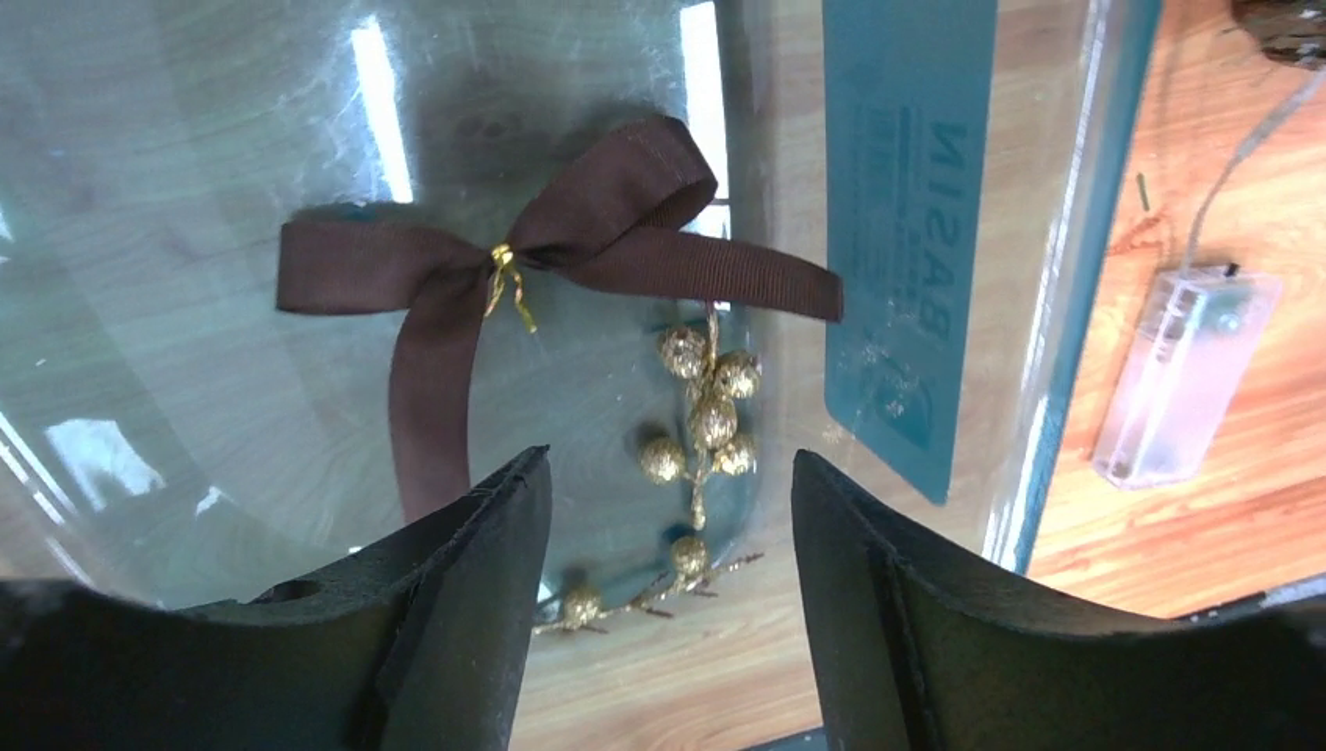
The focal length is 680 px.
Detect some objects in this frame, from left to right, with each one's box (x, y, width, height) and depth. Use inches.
brown ribbon bow: [277, 117, 566, 404]; 6.0 in
gold bead branch: [533, 535, 230, 99]; 8.8 in
gold bead branch: [640, 304, 120, 228]; 7.0 in
clear plastic battery box: [1093, 266, 188, 224]; 8.3 in

